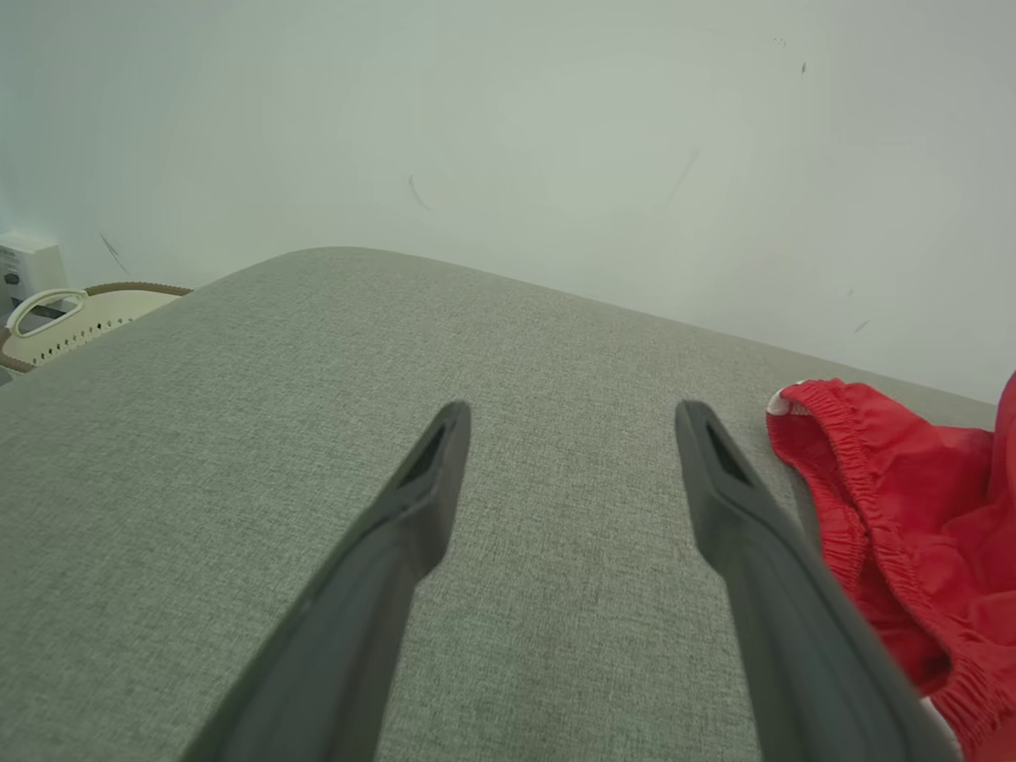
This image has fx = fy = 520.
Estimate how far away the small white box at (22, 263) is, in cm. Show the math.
Physical size ≈ 7.6 cm
Edges: (3, 269), (58, 253)
Size in the image = √((58 - 3)² + (269 - 253)²) = 57 px
Distance from the camera = focal length · physical size / size in the image = 520 · 7.6 / 57 = 69.3 cm
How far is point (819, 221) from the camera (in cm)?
55.2
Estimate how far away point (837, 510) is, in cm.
23.0
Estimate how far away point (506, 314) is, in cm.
38.1
